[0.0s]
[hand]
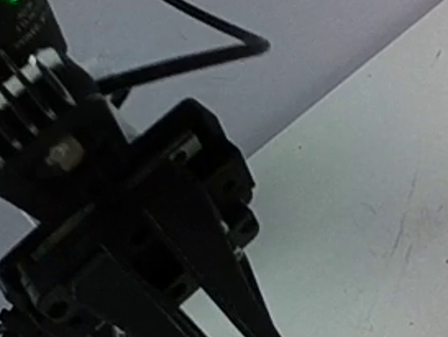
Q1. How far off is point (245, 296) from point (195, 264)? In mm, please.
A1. 19

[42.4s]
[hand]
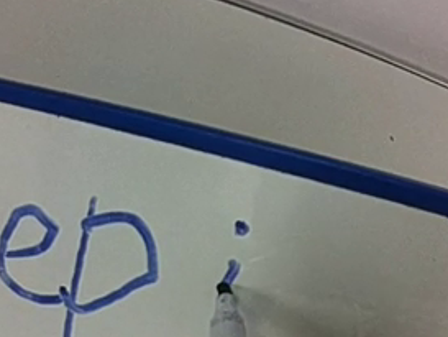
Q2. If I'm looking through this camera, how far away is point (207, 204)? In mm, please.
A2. 133

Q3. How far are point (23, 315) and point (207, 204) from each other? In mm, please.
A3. 67

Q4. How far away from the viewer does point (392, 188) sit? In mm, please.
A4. 123

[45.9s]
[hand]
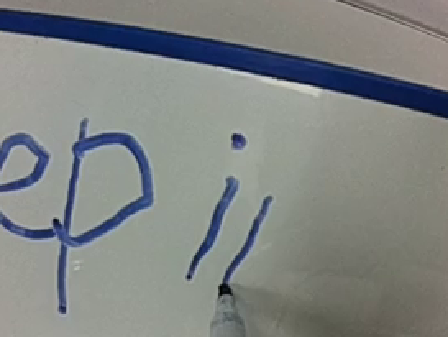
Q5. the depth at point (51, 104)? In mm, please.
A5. 135

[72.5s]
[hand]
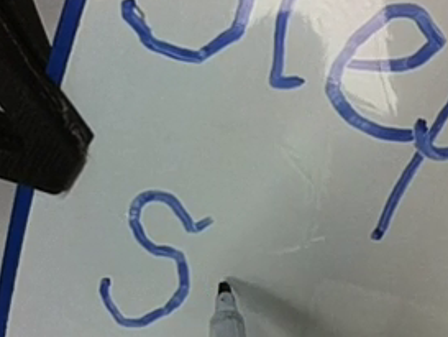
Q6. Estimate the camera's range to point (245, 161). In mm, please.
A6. 130

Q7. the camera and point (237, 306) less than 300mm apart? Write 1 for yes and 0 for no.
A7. 1

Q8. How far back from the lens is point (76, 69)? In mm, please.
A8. 139

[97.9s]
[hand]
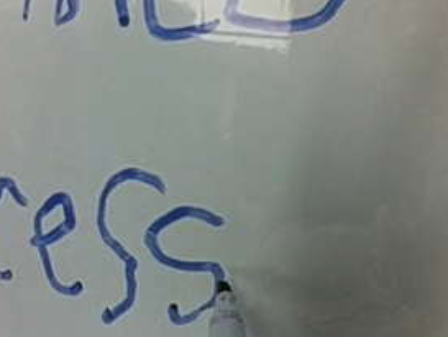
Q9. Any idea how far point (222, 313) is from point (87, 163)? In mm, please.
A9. 50

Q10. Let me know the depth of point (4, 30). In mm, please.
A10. 133

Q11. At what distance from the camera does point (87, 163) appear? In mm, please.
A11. 141

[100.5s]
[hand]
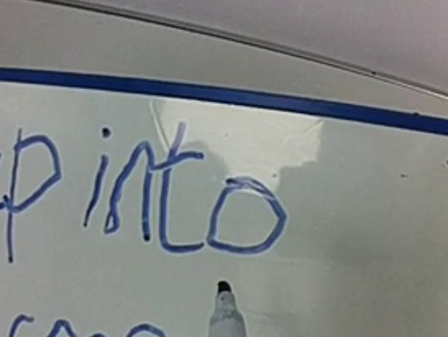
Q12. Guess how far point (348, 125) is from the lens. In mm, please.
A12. 191

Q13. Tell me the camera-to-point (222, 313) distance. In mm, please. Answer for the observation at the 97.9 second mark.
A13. 129

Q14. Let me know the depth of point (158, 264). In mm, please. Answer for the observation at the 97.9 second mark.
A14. 148

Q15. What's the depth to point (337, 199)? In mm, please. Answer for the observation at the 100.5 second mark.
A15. 196

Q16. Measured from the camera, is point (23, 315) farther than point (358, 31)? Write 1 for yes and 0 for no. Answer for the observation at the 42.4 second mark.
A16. 0

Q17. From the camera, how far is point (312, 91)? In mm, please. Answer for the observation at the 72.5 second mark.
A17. 120

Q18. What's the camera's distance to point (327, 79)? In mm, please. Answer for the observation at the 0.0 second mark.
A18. 762

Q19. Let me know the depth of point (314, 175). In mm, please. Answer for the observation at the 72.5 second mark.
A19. 125

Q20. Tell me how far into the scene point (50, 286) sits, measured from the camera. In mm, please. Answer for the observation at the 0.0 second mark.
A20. 182

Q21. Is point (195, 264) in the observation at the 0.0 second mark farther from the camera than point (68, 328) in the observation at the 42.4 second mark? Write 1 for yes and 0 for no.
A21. 1

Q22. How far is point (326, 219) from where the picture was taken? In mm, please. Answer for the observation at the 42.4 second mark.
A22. 127

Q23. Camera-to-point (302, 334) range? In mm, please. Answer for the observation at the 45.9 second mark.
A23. 135

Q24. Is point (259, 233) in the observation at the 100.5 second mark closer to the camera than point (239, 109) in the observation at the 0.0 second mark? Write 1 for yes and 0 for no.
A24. 1

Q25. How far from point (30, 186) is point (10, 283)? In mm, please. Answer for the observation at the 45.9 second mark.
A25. 32

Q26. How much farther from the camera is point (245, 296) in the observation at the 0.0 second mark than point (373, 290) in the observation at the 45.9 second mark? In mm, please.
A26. 48

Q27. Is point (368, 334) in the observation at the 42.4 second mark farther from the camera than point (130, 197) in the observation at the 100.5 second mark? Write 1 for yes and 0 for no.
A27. 0

